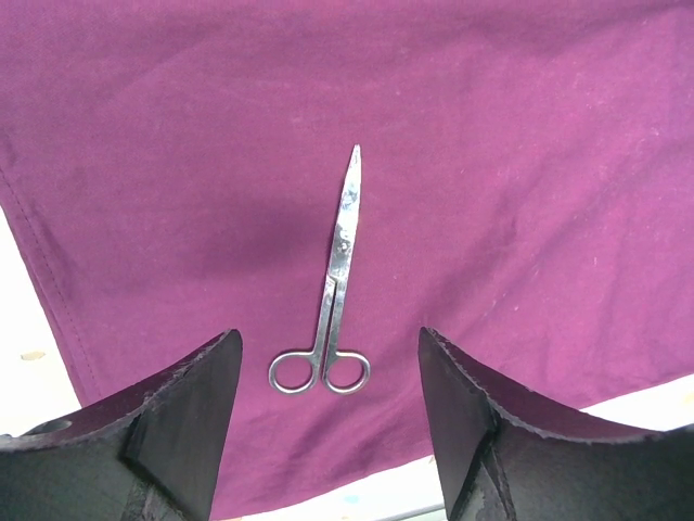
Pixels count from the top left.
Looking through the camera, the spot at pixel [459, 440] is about 10 centimeters away.
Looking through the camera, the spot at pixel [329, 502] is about 28 centimeters away.
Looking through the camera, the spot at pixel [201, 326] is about 21 centimeters away.
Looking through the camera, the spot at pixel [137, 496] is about 7 centimeters away.
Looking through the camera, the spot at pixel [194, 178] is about 18 centimeters away.
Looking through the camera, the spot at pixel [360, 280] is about 22 centimeters away.
